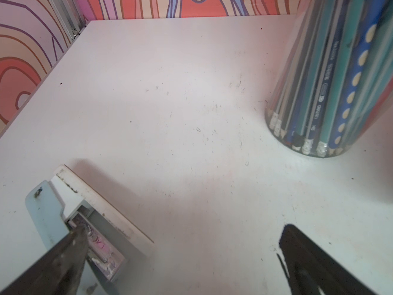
Would the gripper still be short of the pale stapler at (96, 210) after advancing 2.2 inches in the direction it points?
a) Yes
b) No
b) No

Can you confirm the jaws are lined up with the pale stapler at (96, 210) to within 2 inches?
a) Yes
b) No
b) No

